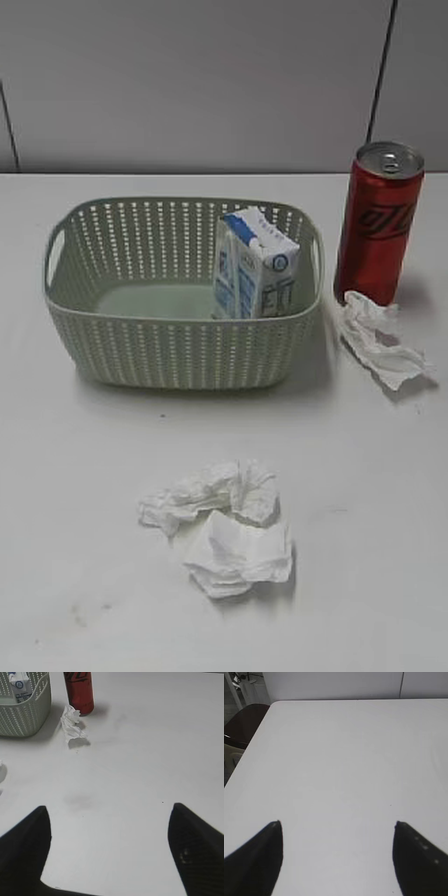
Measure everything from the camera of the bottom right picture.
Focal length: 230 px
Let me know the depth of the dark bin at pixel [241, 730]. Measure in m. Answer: Roughly 0.929 m.
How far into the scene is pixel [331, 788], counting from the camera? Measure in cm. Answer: It's about 44.8 cm away.
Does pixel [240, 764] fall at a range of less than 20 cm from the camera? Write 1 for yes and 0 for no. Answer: 0
